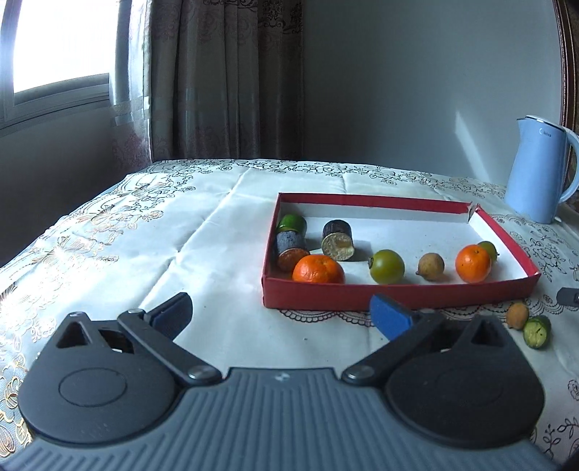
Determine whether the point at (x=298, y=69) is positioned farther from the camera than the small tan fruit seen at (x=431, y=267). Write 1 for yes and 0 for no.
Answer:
1
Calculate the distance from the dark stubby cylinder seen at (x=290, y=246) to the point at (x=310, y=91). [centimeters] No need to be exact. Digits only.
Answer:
119
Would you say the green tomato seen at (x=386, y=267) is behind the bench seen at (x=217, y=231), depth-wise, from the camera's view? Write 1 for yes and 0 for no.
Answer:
0
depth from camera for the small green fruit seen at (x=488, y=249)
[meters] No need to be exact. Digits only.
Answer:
0.25
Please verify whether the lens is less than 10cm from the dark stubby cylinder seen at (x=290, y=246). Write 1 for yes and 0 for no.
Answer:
0
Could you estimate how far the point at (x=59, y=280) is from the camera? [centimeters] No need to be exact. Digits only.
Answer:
23
